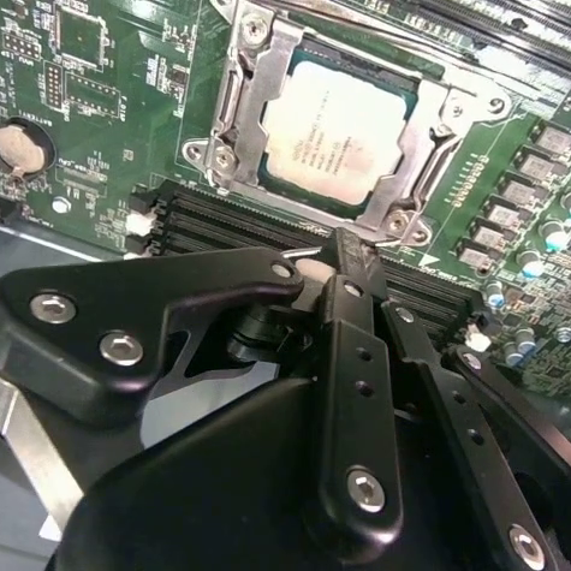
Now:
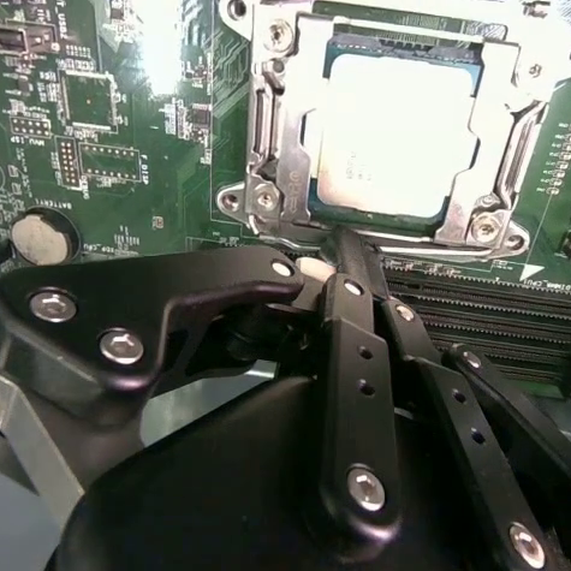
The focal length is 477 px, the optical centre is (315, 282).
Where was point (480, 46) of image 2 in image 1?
[418, 81]
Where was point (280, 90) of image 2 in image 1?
[250, 75]
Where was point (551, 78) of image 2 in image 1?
[469, 119]
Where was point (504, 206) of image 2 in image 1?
[415, 208]
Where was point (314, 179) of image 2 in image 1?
[266, 154]
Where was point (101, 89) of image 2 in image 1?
[92, 30]
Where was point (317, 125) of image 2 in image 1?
[276, 112]
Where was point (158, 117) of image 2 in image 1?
[141, 67]
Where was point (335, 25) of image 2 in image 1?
[305, 34]
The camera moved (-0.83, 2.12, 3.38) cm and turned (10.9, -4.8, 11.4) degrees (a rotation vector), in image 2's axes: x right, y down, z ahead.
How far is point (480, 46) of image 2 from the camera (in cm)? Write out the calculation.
In image 1: (418, 81)
Lens distortion: small
With the camera's turn undone = (418, 81) rotated by (-10.9, 4.8, -11.4) degrees = (421, 159)
Parallax in y = 159 - 46 = 113 px
Pixels from centre = 159 - 282 = -123 px
Depth = (focal length × move down - pixels from centre × move ahead) / parallax = (477 × 2.12 - (-123) × 3.38) / 113 = (1011.24 - (-415.74)) / 113 = 1426.98 / 113 = 12.6 cm
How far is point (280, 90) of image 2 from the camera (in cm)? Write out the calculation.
In image 1: (250, 75)
Lens distortion: small
With the camera's turn undone = (250, 75) rotated by (-10.9, 4.8, -11.4) degrees = (265, 188)
Parallax in y = 188 - 90 = 98 px
Pixels from centre = 188 - 282 = -94 px
Depth = (focal length × move down - pixels from centre × move ahead) / parallax = (477 × 2.12 - (-94) × 3.38) / 98 = (1011.24 - (-317.72)) / 98 = 1328.96 / 98 = 13.6 cm
